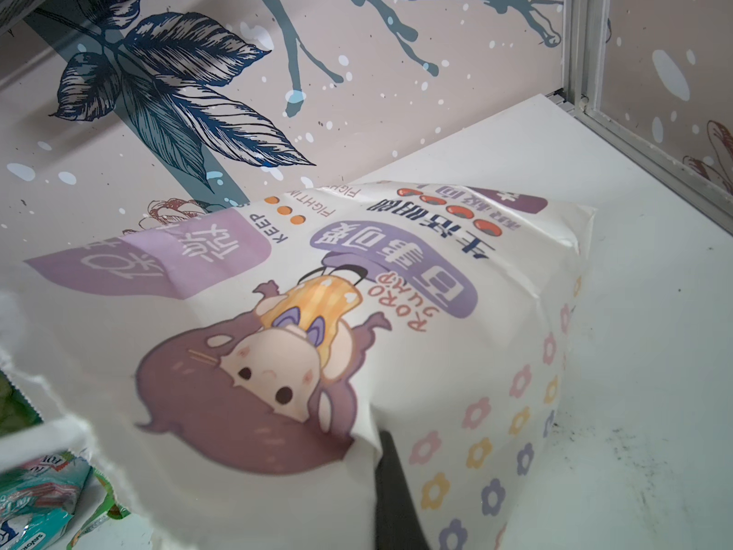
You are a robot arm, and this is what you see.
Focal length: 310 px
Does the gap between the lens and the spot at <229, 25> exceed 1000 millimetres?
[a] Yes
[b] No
b
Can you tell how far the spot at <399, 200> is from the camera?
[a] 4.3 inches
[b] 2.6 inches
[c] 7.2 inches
c
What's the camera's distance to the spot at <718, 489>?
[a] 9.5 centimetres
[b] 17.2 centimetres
b
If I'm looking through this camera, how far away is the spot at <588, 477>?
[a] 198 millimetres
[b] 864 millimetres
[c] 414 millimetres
a
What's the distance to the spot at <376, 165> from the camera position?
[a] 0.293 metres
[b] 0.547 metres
b
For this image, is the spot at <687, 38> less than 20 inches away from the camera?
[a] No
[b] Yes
b
